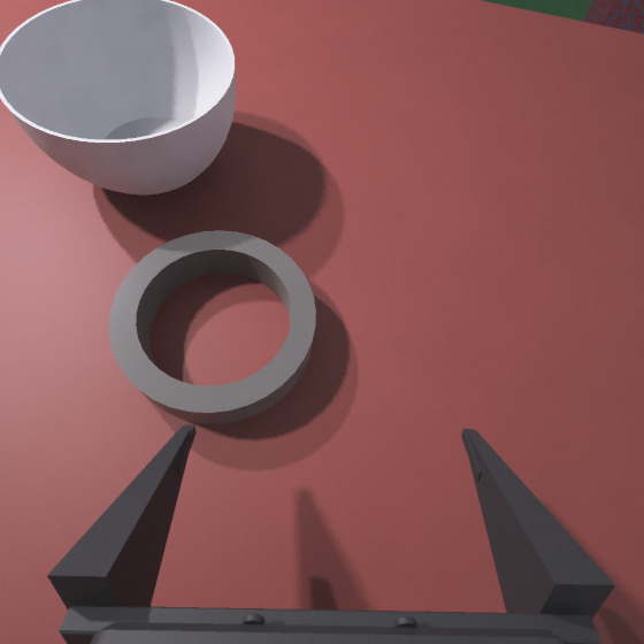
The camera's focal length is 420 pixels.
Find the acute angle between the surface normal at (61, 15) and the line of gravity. 89°
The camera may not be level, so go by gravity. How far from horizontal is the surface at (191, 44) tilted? 80°
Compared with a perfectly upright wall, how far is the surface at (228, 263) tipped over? 0°
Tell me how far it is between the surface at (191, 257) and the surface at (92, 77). 6 inches
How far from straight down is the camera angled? 26°
